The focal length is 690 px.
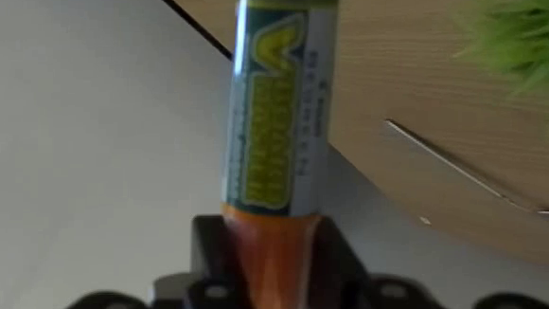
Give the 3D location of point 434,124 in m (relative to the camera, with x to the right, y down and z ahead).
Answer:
(0.121, -0.023, 0.573)

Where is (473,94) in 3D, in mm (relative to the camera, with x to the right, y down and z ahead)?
(127, -39, 490)

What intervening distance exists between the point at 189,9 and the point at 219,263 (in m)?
0.51

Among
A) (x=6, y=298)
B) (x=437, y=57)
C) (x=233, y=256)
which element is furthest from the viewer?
(x=6, y=298)

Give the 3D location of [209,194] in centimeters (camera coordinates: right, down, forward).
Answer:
(-8.5, 5.3, 90.9)

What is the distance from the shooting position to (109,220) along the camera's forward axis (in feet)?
2.76

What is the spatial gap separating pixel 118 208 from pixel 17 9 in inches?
10.51

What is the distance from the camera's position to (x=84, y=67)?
2.630 ft

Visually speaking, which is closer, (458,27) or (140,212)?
(458,27)

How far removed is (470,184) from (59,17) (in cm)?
47.3

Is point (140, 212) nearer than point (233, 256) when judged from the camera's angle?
No

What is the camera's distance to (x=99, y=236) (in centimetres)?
83.6

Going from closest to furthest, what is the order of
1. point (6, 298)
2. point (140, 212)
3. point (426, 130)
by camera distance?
point (426, 130), point (6, 298), point (140, 212)

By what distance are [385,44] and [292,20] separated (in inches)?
13.91

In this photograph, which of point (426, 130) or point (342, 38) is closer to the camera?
point (342, 38)

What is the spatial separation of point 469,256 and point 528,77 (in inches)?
23.91

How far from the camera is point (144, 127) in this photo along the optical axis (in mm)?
851

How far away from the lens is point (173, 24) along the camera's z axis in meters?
0.86

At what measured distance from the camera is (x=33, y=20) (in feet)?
2.51

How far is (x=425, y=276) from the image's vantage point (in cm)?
84.1

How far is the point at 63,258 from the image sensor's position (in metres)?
0.81

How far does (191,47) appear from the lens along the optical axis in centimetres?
87.4

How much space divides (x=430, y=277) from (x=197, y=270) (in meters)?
0.72
